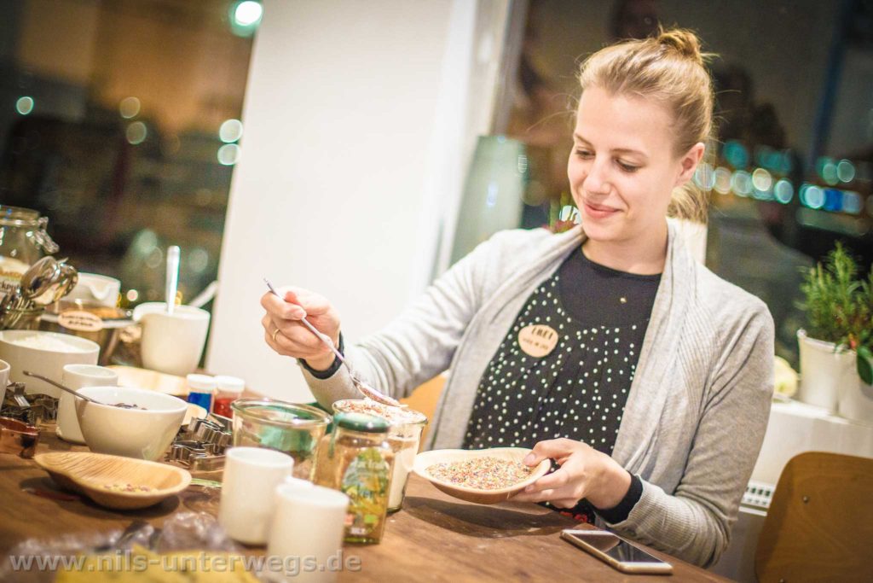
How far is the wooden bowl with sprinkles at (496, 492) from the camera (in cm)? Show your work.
Edges: (412, 469), (551, 465)
Physical span parallel to the image plane: about 23.1 cm
Span in pixels = sqrt((551 - 412)^2 + (469 - 465)^2) = 139 px
Focal length: about 810 px
Depth = focal length * physical span / span in pixels = 810 * 23.1 / 139 = 134.6 cm
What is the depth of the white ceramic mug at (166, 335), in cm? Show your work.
Edges: (133, 318), (210, 318)
Physical span parallel to the image plane: about 17.6 cm
Span in pixels = 210 - 133 = 77 px
Depth = focal length * physical span / span in pixels = 810 * 17.6 / 77 = 185.1 cm
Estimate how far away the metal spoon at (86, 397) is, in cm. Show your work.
Edges: (23, 372), (141, 408)
Physical span parallel to the image plane: about 17.6 cm
Span in pixels = sqrt((141 - 23)^2 + (408 - 372)^2) = 123 px
Depth = focal length * physical span / span in pixels = 810 * 17.6 / 123 = 115.9 cm
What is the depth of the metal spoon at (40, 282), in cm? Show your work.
Edges: (57, 260), (21, 297)
Physical span parallel to the image plane: about 9.9 cm
Span in pixels = sqrt((57 - 21)^2 + (297 - 260)^2) = 52 px
Depth = focal length * physical span / span in pixels = 810 * 9.9 / 52 = 154.2 cm
